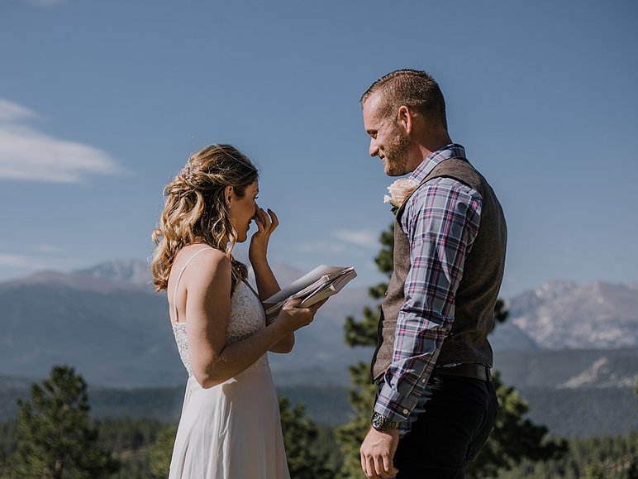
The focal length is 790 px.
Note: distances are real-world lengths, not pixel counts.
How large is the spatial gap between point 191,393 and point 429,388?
1285mm

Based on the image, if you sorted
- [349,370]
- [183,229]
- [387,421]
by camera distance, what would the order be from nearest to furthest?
[387,421]
[183,229]
[349,370]

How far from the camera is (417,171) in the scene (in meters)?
3.18

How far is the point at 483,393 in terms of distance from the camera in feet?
10.0

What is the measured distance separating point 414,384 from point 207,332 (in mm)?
994

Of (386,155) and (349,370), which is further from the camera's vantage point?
(349,370)

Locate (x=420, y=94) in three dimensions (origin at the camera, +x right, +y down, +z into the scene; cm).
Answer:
(41, -58, 320)

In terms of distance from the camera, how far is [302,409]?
3482 centimetres

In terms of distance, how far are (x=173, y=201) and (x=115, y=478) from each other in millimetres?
79229

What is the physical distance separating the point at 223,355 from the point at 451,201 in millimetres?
1214

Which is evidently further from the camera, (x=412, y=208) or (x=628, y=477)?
(x=628, y=477)

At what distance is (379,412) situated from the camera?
2.84 metres

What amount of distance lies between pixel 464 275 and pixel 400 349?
40 cm

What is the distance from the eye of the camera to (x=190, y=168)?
370 cm

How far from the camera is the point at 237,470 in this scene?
3597 mm

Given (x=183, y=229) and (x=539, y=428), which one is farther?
(x=539, y=428)

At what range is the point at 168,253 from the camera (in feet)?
12.2

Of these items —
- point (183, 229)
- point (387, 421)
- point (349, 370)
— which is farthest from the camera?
point (349, 370)

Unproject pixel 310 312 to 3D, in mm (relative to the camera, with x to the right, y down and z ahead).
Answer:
(-39, 324, 3509)

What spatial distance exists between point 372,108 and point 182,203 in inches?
40.3

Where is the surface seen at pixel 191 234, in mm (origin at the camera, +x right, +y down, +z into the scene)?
(-594, -23, 3657)

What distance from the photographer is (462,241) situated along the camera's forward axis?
2.90m

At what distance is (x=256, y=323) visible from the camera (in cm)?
361
